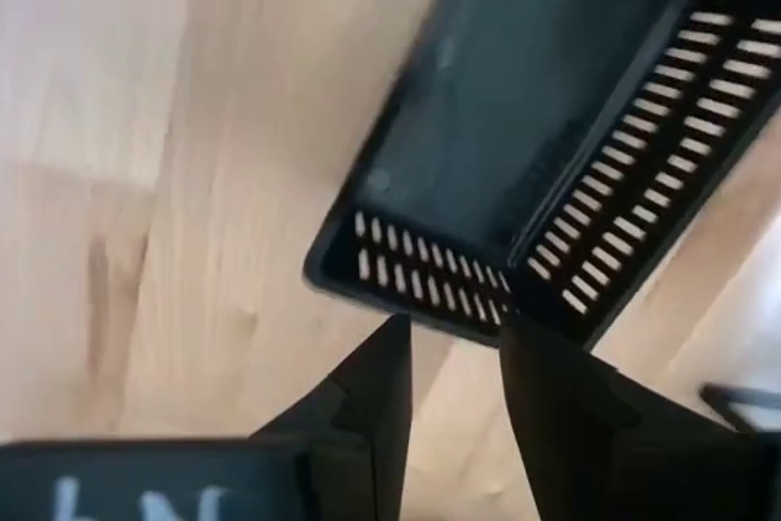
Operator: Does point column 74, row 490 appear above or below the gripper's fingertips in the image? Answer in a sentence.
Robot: Point column 74, row 490 appears below the gripper's fingertips in the image.
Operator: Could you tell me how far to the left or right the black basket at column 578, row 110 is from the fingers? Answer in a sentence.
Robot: The side offset from the fingertips to the black basket works out to 5.7 centimetres right.
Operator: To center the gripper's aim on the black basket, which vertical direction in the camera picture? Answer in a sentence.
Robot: To point right at the black basket, the image-frame shift for the gripper is up.
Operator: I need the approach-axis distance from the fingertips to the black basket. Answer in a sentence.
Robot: In the pointing direction, the distance still to close between the jaws and the black basket is 10.3 centimetres.
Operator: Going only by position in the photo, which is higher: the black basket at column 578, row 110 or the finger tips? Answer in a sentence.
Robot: In the photo, the black basket at column 578, row 110 appears higher than the finger tips.
